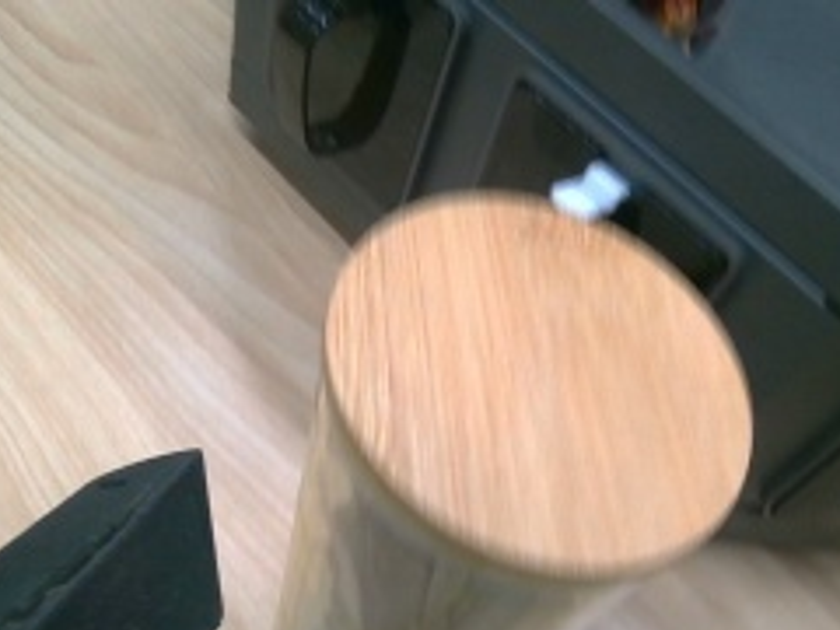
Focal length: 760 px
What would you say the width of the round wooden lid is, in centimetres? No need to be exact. Approximately 7 cm
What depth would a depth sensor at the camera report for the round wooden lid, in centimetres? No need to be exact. Approximately 12 cm
